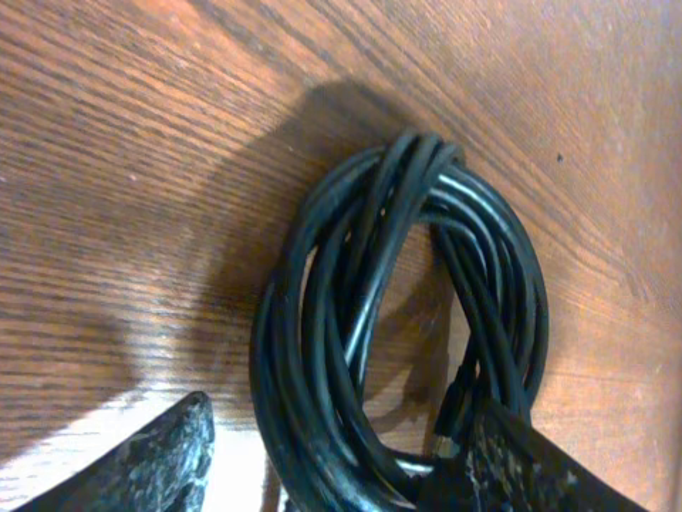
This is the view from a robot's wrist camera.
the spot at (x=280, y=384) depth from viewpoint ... 0.107 metres
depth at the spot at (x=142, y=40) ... 0.099 metres
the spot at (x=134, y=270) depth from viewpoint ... 0.101 metres
